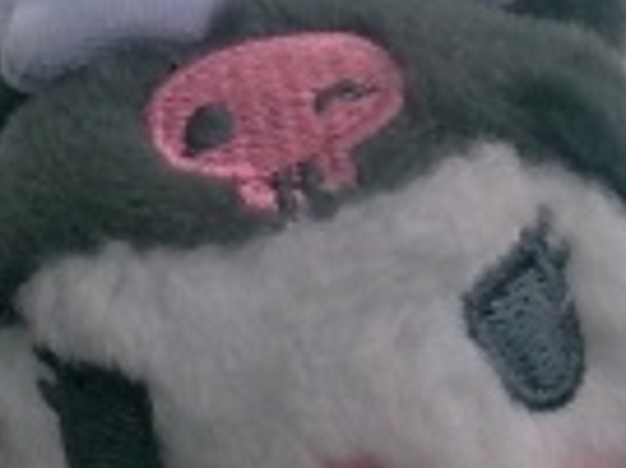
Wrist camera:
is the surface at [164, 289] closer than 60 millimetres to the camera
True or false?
False.

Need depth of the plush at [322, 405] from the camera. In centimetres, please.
The plush at [322, 405] is at a depth of 7.0 centimetres.

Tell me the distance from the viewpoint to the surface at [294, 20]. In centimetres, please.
Along the camera's viewing axis, the surface at [294, 20] is 8.1 centimetres out.

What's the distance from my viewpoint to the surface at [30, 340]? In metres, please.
The surface at [30, 340] appears at a camera distance of 0.075 metres.

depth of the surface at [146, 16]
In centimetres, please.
In camera coordinates, the surface at [146, 16] has a depth of 8.1 centimetres.

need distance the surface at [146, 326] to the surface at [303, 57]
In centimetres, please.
From the surface at [146, 326] to the surface at [303, 57] it is 2.4 centimetres.

